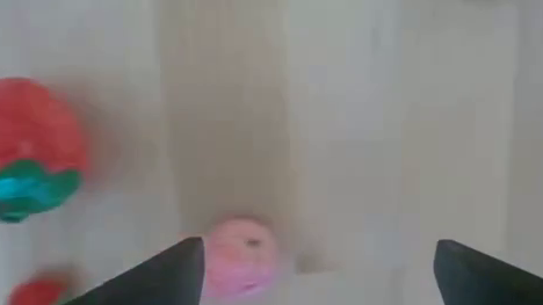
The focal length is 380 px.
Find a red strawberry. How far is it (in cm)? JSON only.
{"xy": [0, 147], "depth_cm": 11.2}
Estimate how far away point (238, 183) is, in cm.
15.7
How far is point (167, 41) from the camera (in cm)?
14.3
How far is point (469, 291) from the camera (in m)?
0.092
